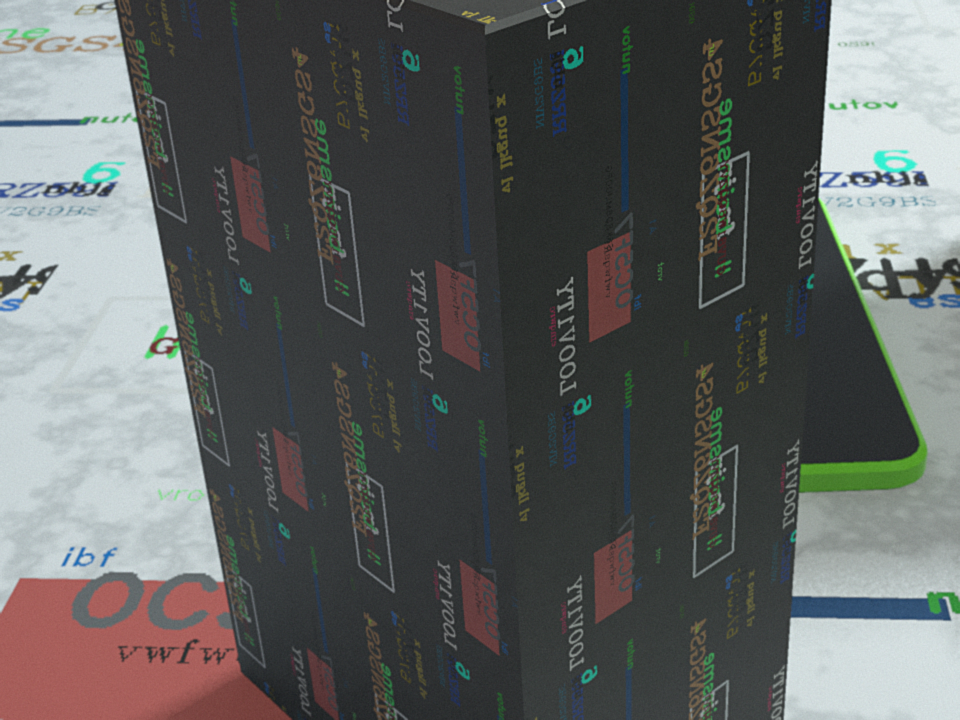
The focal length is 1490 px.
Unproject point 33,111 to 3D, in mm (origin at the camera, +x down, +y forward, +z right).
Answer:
(-102, 609, -183)

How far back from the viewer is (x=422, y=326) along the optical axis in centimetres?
20.5

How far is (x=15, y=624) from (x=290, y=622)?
86mm

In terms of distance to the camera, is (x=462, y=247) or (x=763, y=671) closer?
(x=462, y=247)

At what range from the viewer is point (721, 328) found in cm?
22.2

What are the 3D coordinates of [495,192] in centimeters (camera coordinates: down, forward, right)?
(-2.0, 18.0, 0.2)

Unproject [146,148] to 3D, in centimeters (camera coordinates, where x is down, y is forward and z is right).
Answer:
(-3.6, 25.2, -5.7)

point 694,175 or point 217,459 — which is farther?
point 217,459

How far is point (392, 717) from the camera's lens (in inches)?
10.36

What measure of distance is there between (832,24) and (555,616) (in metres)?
0.482

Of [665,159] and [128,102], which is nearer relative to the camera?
[665,159]

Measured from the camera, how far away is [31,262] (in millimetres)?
490

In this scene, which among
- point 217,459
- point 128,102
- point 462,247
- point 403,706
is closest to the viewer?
point 462,247

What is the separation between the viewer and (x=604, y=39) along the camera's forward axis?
183 millimetres

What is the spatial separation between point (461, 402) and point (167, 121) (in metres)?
0.076

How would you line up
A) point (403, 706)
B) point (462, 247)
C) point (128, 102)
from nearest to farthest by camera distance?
point (462, 247)
point (403, 706)
point (128, 102)

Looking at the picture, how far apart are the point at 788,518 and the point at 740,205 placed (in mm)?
67

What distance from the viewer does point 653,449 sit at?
222mm

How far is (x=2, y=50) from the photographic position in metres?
0.678

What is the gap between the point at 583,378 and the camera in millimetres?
204

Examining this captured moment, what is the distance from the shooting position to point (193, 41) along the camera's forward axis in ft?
0.737
